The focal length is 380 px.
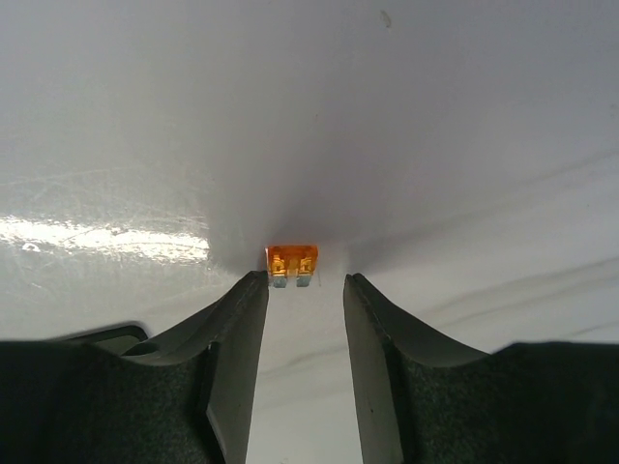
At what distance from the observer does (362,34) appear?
0.113 m

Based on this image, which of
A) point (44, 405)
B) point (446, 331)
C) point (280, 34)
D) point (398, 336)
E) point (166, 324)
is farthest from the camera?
point (446, 331)

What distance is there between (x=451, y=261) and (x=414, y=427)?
0.109 m

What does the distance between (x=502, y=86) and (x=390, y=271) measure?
0.258 ft

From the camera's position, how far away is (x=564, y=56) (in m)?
0.123

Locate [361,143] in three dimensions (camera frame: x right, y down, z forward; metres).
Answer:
(0.017, -0.031, 0.129)

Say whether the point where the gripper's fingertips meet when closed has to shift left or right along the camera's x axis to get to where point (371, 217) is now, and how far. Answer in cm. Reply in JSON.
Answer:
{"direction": "right", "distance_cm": 2.8}

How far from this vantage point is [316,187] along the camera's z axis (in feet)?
0.445

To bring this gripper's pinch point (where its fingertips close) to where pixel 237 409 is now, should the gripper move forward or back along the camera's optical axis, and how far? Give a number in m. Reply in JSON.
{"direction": "back", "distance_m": 0.055}

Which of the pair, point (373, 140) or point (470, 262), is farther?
point (470, 262)

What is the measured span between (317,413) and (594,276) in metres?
0.150

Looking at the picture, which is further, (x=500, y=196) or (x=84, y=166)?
(x=500, y=196)

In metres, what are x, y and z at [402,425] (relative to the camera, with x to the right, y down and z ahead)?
(0.015, 0.032, 0.064)

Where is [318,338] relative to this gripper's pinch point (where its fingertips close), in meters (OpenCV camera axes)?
(0.009, 0.030, 0.024)

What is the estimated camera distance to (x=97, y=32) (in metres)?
0.105

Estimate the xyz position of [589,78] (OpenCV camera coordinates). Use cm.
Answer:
(9.4, -5.3, 12.7)

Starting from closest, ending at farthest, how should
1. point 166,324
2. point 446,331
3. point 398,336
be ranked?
point 398,336 < point 166,324 < point 446,331

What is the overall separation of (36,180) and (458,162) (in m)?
0.144

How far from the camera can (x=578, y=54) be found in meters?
0.123

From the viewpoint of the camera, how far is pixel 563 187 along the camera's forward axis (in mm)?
148

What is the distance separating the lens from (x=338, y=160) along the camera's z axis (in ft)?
0.431

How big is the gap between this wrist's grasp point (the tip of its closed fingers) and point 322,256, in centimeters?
1.3

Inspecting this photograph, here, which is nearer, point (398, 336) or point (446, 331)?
point (398, 336)

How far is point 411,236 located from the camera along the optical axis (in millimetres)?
151

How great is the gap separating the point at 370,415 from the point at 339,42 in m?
0.104

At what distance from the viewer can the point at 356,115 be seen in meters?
0.125

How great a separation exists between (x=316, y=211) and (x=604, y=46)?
10.9 centimetres
